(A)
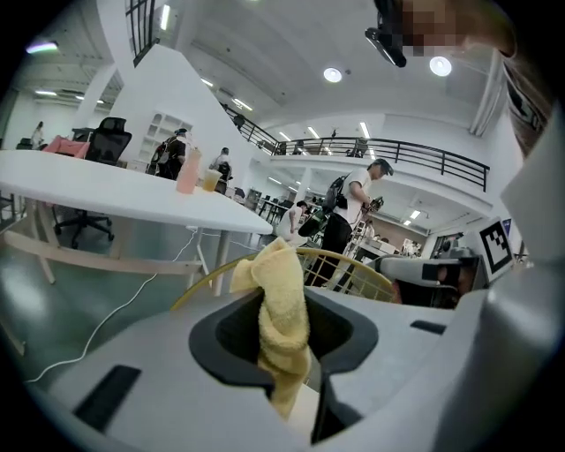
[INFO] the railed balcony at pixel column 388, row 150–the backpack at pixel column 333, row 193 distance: 3.88 meters
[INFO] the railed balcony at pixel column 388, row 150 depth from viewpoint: 3.15 meters
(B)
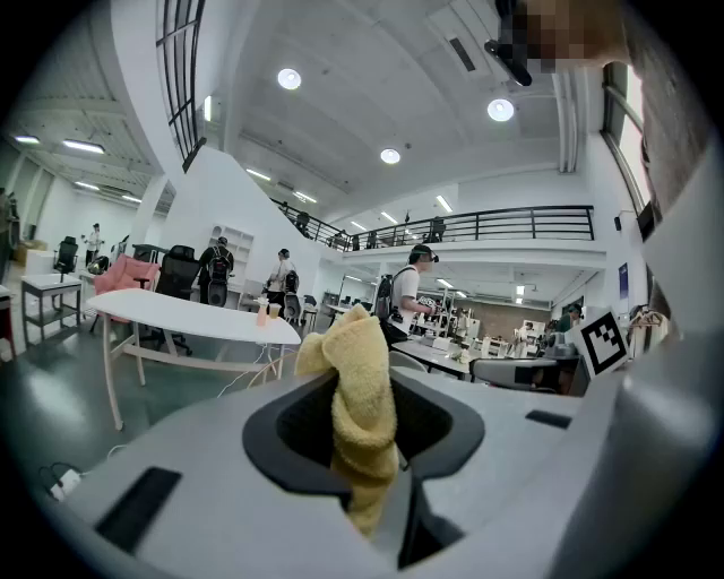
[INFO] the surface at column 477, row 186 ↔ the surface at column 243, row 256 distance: 6.46 meters
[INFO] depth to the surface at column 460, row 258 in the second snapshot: 3.67 meters
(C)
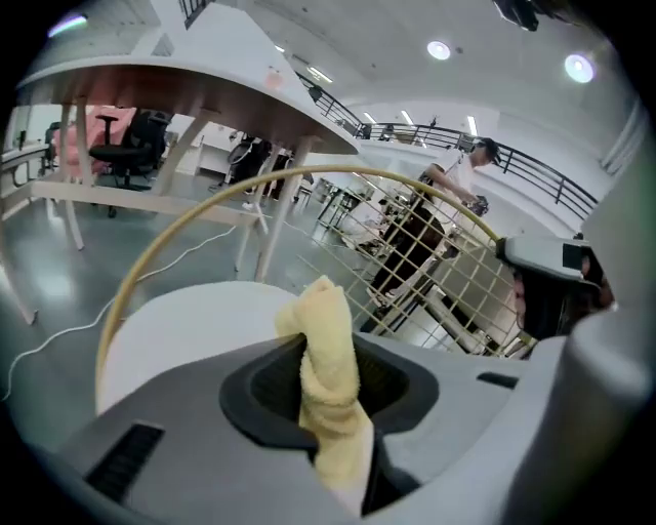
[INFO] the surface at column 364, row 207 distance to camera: 2.23 meters
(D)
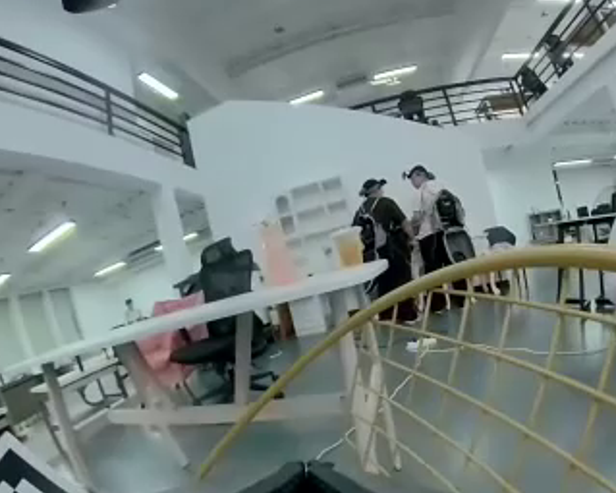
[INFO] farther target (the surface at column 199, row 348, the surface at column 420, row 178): the surface at column 420, row 178
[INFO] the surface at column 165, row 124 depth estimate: 4.37 meters
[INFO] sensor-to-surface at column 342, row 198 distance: 3.85 meters
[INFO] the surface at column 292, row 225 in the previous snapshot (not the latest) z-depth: 2.09 meters
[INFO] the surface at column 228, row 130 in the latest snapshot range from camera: 4.20 meters
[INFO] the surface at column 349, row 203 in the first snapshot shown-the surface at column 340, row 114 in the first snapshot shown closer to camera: the surface at column 349, row 203 in the first snapshot shown
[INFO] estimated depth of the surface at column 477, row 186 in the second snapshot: 3.94 meters
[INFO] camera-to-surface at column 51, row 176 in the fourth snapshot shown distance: 2.58 meters
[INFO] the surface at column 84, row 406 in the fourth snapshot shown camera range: 1.94 meters
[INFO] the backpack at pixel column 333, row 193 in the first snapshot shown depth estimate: 1.30 meters
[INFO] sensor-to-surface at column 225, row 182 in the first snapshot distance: 2.85 meters
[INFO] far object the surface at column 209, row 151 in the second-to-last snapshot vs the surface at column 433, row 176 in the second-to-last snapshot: the surface at column 209, row 151 in the second-to-last snapshot
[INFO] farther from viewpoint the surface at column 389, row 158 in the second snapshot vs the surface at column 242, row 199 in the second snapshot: the surface at column 389, row 158 in the second snapshot
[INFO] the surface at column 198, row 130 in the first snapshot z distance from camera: 2.49 meters
